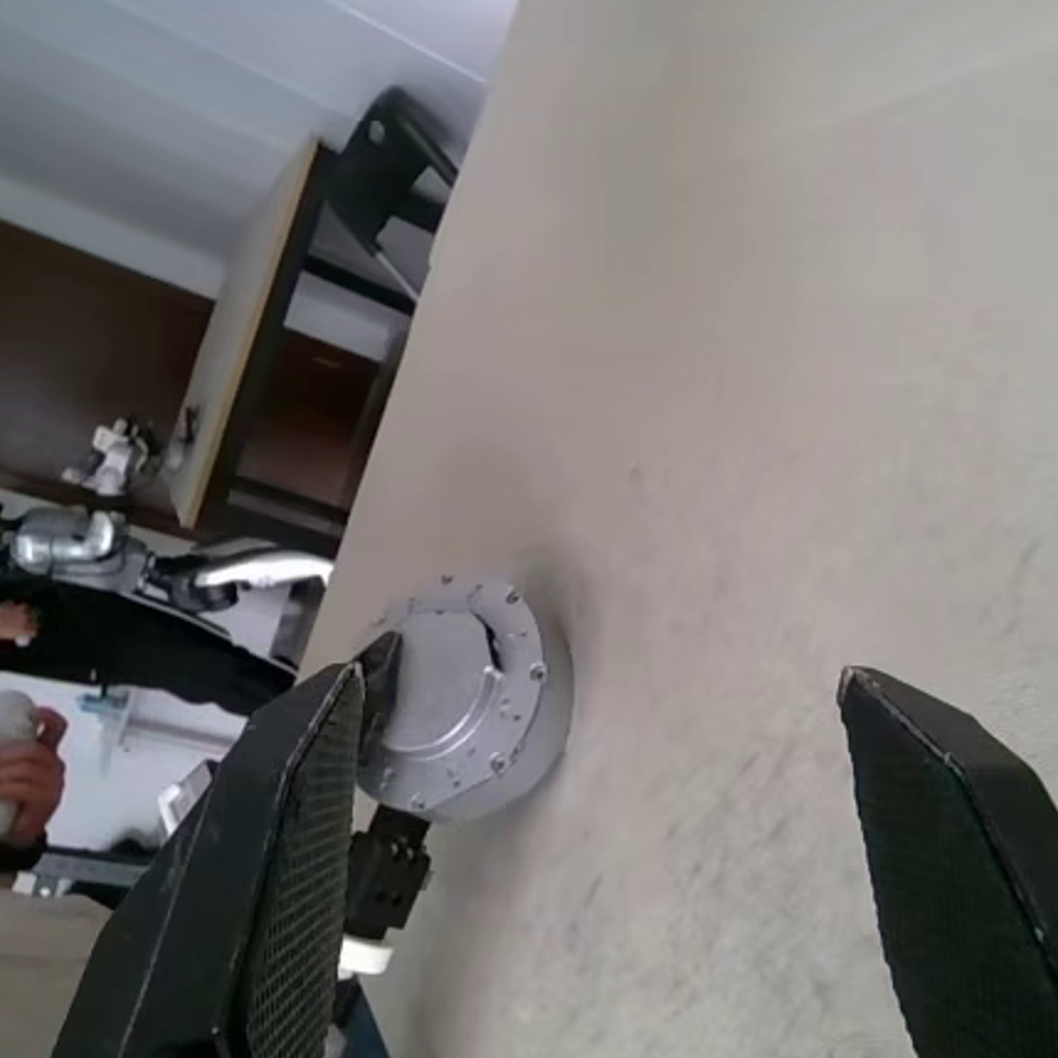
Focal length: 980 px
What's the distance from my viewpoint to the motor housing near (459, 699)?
35.2cm from the camera.

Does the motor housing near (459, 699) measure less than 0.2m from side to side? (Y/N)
Y

